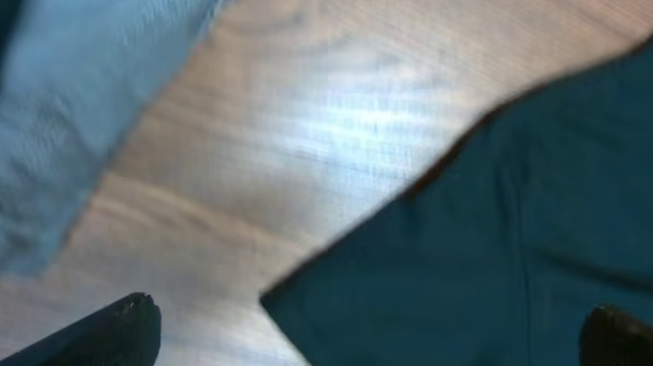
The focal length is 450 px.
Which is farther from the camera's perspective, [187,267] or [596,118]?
[596,118]

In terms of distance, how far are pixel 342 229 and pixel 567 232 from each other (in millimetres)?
161

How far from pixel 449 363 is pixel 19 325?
0.245 m

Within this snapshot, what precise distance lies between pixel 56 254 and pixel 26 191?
2.79 inches

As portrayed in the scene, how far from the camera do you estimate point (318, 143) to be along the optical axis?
0.264m

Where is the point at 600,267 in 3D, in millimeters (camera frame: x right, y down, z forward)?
(198, 62, 304)

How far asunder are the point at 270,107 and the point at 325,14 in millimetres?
63

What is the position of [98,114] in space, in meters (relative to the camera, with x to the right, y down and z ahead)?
(-0.096, -0.029, 0.197)

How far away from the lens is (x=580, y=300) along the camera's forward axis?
30.4cm

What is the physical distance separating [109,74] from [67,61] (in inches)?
0.59

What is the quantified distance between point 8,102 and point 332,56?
15.4 cm

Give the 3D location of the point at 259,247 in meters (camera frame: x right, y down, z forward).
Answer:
(-0.038, 0.037, 0.265)

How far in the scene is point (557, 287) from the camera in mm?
300

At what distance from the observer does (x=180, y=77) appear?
24.8 centimetres

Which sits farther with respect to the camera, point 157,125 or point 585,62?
point 585,62

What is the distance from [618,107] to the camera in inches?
11.59

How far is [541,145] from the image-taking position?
28.7cm

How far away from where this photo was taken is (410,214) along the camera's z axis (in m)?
0.277

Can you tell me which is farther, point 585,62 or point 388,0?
point 585,62

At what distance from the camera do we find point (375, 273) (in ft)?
0.907

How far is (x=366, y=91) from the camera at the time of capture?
0.265 m
